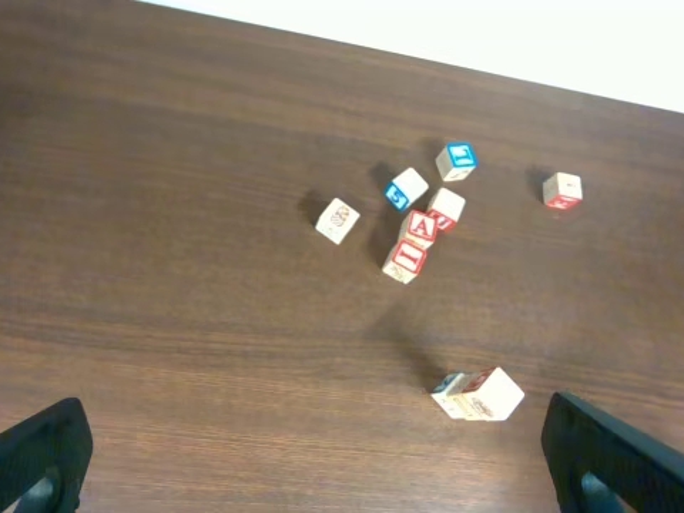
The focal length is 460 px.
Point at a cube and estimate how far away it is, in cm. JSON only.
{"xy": [456, 161], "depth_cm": 52.4}
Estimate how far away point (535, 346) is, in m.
0.49
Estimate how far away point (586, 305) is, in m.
0.52
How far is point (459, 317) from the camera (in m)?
0.49
